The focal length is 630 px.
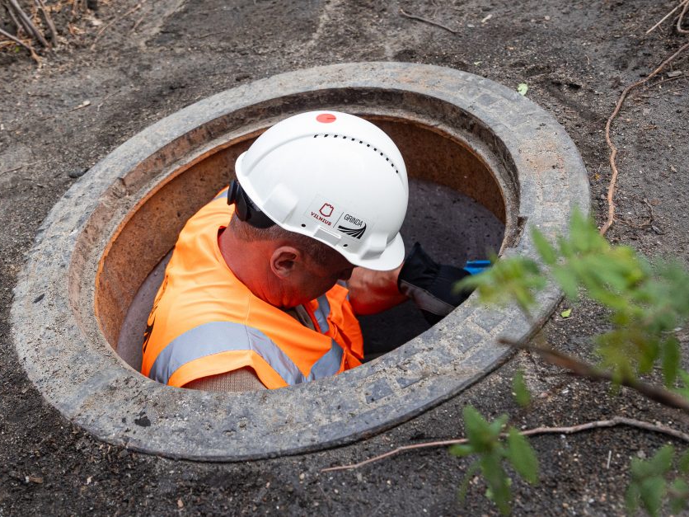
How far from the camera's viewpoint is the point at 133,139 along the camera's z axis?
3454mm

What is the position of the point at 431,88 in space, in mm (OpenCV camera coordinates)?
(456, -890, 3299)

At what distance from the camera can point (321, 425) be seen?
201 centimetres

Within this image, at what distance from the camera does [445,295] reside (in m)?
2.91

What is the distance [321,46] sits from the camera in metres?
3.98

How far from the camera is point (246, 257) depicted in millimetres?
2572

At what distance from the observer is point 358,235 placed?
2.46 meters

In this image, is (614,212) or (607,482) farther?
(614,212)

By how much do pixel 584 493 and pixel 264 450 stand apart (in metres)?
0.96

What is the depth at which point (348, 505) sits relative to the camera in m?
1.86

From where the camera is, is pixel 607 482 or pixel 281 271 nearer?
pixel 607 482

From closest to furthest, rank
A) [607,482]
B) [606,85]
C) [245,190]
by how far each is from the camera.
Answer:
[607,482]
[245,190]
[606,85]

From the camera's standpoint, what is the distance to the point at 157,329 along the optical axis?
2507mm

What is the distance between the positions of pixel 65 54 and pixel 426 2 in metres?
2.52

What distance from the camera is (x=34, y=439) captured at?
7.23ft

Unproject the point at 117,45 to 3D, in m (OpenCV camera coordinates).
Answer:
(-1.59, -1.49, 4.43)

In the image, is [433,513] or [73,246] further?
[73,246]

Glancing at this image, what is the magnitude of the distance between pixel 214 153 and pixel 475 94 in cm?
143

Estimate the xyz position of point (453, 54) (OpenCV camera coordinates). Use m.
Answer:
(0.63, -1.19, 3.65)

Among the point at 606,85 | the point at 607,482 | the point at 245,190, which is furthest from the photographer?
the point at 606,85

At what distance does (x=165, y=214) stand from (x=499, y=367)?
213 cm

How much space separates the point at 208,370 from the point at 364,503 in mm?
754

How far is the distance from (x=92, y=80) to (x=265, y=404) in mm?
2984
